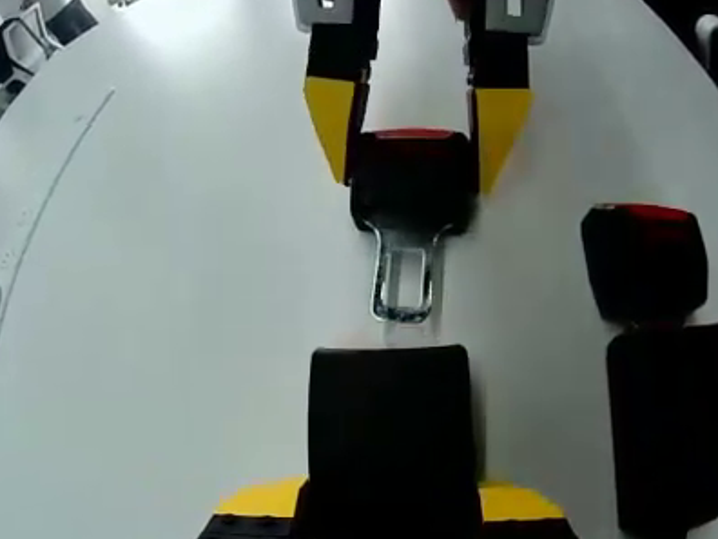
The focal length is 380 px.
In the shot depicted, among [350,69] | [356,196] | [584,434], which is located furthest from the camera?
[356,196]

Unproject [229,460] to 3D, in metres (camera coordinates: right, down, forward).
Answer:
(-0.053, 0.075, 0.133)

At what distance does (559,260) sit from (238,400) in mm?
144

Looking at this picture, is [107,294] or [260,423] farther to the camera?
[107,294]

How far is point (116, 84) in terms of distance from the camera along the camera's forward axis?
1.015 feet

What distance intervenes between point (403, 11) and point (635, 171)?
21.2cm

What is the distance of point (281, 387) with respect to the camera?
5.63 inches

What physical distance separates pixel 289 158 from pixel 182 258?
2.99 inches

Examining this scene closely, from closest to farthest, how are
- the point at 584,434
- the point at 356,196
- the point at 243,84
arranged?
the point at 584,434 → the point at 356,196 → the point at 243,84

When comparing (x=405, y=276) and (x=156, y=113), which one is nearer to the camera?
(x=405, y=276)

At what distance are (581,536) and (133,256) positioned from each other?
250 mm

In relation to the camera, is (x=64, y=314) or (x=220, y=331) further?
(x=64, y=314)

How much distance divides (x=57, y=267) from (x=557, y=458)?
0.30m

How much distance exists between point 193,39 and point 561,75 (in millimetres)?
333

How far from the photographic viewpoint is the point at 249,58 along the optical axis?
258mm

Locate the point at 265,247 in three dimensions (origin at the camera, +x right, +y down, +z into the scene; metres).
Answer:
(-0.043, -0.010, 0.173)

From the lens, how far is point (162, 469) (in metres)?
0.14

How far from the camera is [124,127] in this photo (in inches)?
10.15

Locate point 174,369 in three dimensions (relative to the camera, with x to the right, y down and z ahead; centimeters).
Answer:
(-8.4, 4.3, 15.5)

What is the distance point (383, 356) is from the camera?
0.344ft

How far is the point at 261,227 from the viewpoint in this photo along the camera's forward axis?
17.9 centimetres

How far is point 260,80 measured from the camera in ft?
0.79

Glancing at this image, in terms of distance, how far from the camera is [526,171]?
0.547ft
